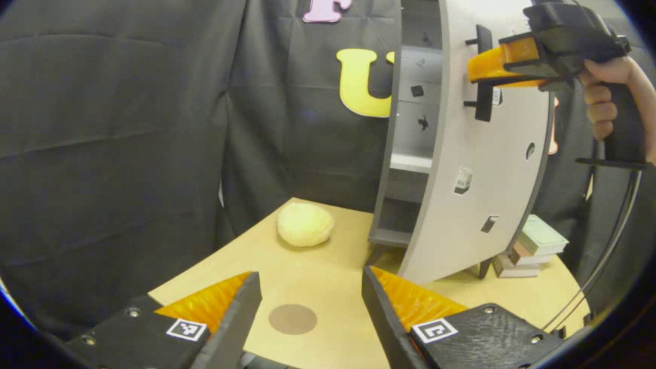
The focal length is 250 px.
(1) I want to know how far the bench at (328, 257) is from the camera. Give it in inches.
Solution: approx. 27.9 inches
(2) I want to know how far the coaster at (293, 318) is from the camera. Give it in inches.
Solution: approx. 17.9 inches
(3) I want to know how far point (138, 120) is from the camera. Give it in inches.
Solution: approx. 25.7 inches
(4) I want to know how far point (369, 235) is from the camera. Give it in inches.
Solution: approx. 24.1 inches
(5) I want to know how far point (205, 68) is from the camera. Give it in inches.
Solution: approx. 32.8 inches
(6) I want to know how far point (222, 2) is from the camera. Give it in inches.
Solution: approx. 29.5 inches
